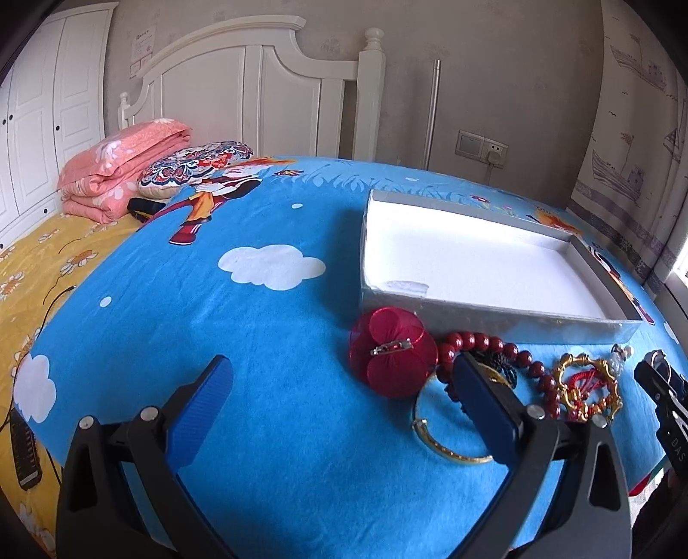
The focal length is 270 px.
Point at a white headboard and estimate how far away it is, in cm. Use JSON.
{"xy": [240, 78], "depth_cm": 72.2}
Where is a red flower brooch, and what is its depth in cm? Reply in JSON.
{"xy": [392, 354], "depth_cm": 12.0}
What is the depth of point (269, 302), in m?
0.172
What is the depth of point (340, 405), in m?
0.119
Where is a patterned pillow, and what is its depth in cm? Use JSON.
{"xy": [161, 181], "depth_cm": 52.3}
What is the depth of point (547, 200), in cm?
69.5
